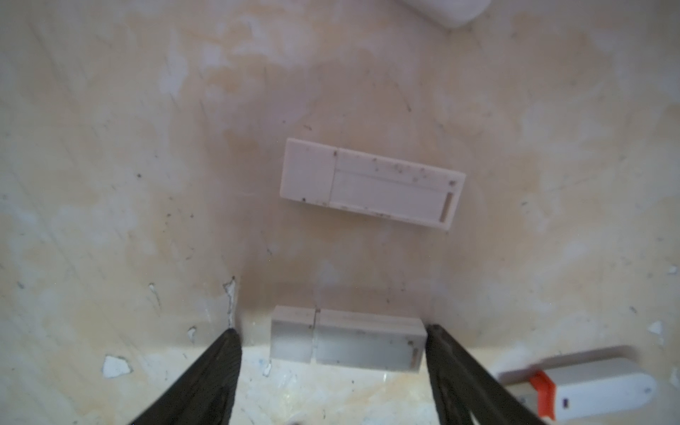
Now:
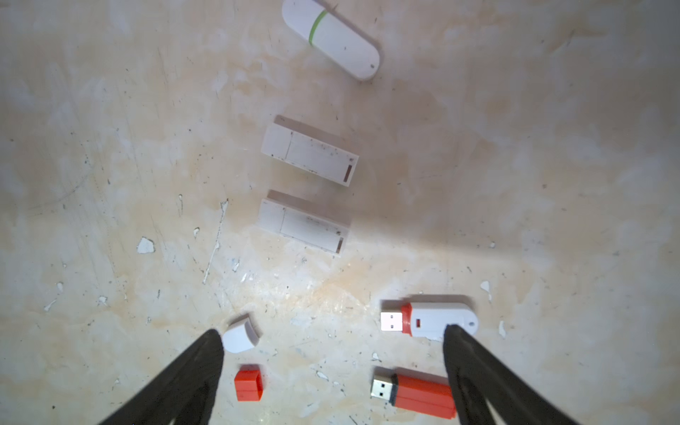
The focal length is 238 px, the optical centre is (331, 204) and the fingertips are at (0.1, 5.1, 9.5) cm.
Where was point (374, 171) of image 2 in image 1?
[482, 191]
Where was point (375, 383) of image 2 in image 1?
out of view
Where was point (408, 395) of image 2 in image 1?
out of view
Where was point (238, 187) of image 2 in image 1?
[249, 256]
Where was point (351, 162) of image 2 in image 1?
[453, 188]
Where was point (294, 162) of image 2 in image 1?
[346, 204]
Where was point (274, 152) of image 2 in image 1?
[307, 193]
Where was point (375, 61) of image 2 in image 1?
out of view
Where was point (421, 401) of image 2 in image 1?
out of view
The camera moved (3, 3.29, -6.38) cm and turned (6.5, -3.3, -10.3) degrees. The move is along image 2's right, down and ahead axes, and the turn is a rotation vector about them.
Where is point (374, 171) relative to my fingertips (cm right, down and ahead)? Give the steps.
Same point in image 1: (482, 191)
Lens distortion: small
Corrected for the turn = (482, 191) rotated by (-6.5, 3.3, 10.3) degrees = (500, 248)
Parallax in x = 500 − 374 = 126 px
Pixels from centre = 500 − 331 = 169 px
Depth = (focal length × move right − pixels from centre × move ahead) ÷ parallax = (238 × 3 − 169 × (-6.38)) ÷ 126 = (714 − (-1078.22)) ÷ 126 = 1792.22 ÷ 126 = 14.2 cm
Right of the camera ≈ 2.6 cm
Down from the camera ≈ -1.8 cm
Offset = (right, down, depth) − fingertips = (2.6, -1.8, 14.2) − (0.1, 5.1, 9.5) = (2.5, -6.9, 4.7) cm
Would the fingertips close on that exact spot? no
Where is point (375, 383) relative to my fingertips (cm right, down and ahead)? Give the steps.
Same point in image 1: out of view, so can't triangulate
Estimated depth ≈ 15.3 cm
Right of the camera ≈ 2.8 cm
Down from the camera ≈ 10.7 cm
Offset = (right, down, depth) − fingertips = (2.8, 10.7, 15.3) − (0.1, 5.1, 9.5) = (2.7, 5.6, 5.8) cm
Would the fingertips close on that exact spot? no
